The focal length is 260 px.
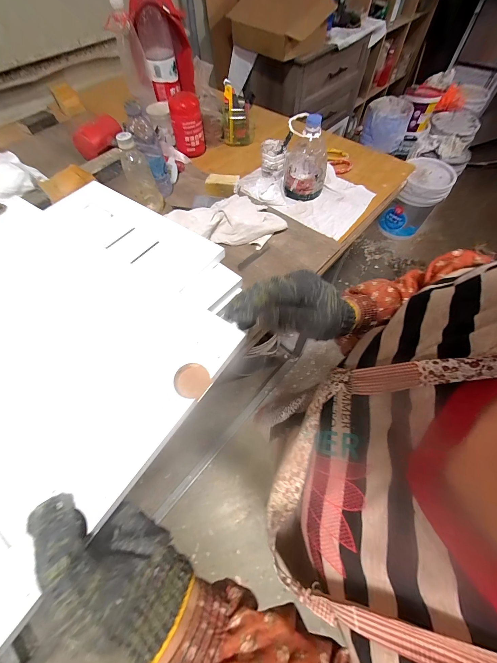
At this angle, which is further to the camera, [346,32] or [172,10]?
[346,32]

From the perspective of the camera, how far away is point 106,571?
0.587ft

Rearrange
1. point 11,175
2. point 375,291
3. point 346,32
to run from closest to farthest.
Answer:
point 375,291
point 11,175
point 346,32

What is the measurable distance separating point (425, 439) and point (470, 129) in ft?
9.04

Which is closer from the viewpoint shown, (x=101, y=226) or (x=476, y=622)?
(x=476, y=622)

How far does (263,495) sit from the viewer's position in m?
1.11

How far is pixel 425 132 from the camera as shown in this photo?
1.79 meters

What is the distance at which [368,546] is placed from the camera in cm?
18.4

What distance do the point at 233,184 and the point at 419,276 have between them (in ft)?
1.58

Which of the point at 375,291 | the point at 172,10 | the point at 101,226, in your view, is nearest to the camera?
the point at 375,291

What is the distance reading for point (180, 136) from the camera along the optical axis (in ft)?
2.37

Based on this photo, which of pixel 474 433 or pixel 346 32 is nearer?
pixel 474 433

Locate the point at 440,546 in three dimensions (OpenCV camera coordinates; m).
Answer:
(0.108, 0.120, 0.155)

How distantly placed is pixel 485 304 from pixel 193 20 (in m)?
1.86

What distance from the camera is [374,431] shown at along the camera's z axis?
216 millimetres

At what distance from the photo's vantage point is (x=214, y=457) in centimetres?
115.3

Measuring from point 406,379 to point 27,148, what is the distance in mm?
1179

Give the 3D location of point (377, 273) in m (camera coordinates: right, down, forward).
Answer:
(0.801, -0.371, 1.627)

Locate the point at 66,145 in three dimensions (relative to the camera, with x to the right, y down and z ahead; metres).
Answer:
(-0.576, -0.592, 0.795)

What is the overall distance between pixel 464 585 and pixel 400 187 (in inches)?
33.79

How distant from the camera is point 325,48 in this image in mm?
1231

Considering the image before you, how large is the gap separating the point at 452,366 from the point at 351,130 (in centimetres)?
252.5

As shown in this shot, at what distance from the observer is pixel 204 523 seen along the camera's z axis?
1.05 m
